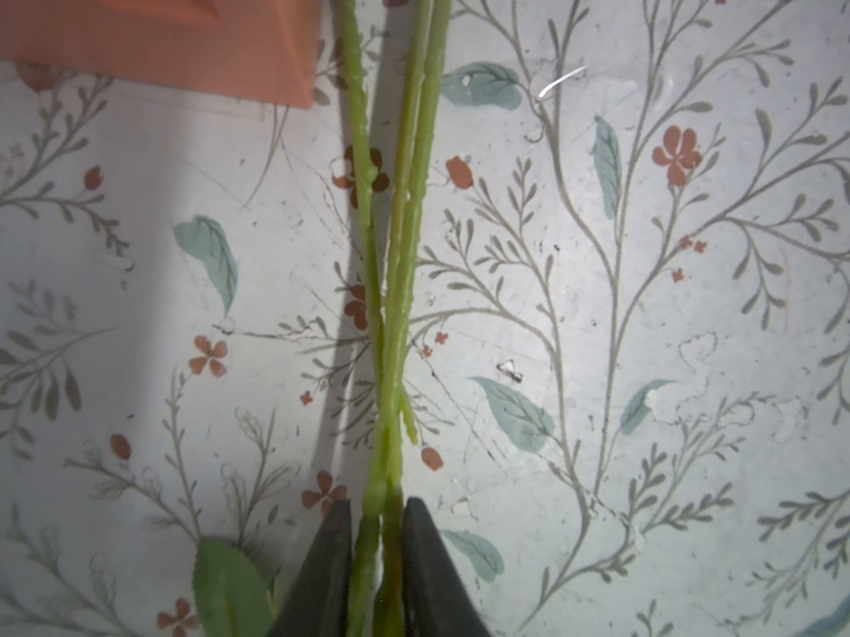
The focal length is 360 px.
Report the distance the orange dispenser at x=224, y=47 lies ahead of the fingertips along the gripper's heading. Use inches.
1.3

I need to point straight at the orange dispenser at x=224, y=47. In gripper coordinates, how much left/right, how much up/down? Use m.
0.035 left, then 0.102 up

